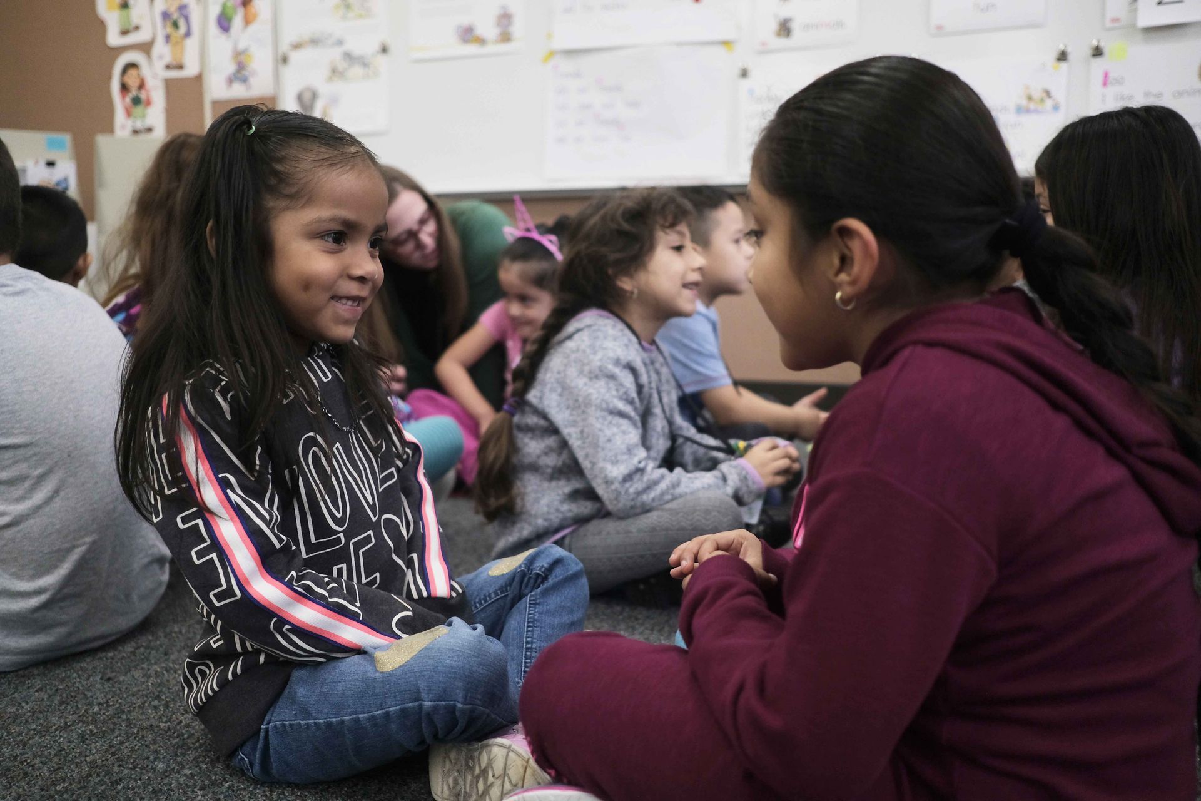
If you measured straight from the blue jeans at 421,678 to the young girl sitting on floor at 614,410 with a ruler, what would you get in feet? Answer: 2 feet.
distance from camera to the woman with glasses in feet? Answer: 9 feet.
